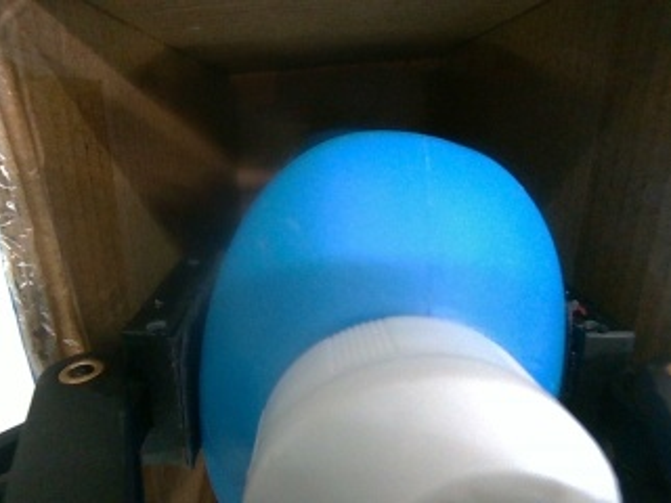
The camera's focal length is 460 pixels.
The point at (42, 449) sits 5.3 centimetres from the camera.
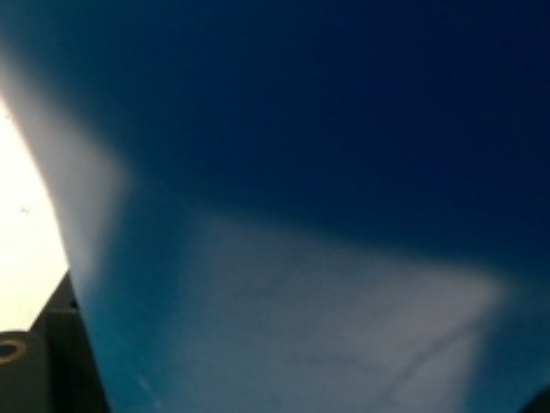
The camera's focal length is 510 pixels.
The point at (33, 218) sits 19.1 centimetres from the camera.
